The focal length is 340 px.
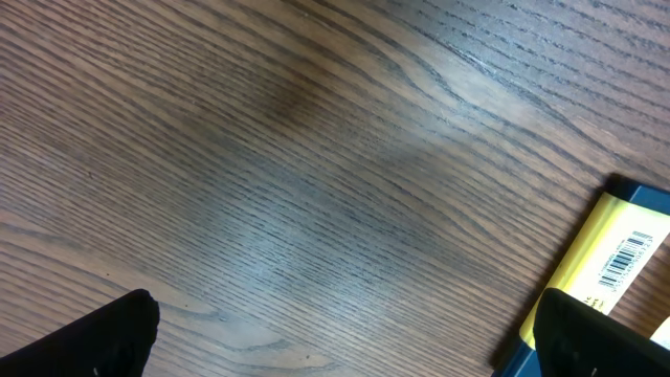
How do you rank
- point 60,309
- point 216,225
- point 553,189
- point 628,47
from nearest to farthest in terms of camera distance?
point 628,47 → point 553,189 → point 216,225 → point 60,309

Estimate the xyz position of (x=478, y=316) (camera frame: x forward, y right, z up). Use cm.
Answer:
(16.8, 7.0, -6.3)

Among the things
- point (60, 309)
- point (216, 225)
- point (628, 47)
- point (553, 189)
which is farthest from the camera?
point (60, 309)

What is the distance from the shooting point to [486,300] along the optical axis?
0.164 m

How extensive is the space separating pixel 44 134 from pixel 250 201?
0.101 m

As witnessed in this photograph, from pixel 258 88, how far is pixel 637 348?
0.446 feet

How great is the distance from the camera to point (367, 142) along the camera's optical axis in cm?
14.2

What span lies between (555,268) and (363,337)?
0.324 ft

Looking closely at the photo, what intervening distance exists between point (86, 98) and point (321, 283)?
13.6cm

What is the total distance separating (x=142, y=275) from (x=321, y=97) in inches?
5.28

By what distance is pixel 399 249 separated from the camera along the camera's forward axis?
15.9 cm

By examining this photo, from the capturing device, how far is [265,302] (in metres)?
0.177

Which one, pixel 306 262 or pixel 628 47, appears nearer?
pixel 628 47

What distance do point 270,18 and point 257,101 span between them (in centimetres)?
3.2

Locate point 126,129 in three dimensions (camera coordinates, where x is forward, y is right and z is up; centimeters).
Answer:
(15.1, -9.4, 2.7)

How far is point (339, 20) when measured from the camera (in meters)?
0.127

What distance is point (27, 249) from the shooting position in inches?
7.12

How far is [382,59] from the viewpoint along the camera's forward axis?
0.130 meters

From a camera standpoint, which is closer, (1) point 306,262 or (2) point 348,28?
(2) point 348,28

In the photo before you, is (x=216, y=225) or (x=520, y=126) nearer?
(x=520, y=126)

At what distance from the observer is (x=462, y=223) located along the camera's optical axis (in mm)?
151

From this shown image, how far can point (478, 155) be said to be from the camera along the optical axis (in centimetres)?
14.0

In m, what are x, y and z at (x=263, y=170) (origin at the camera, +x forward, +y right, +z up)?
(0.151, -0.033, 0.009)
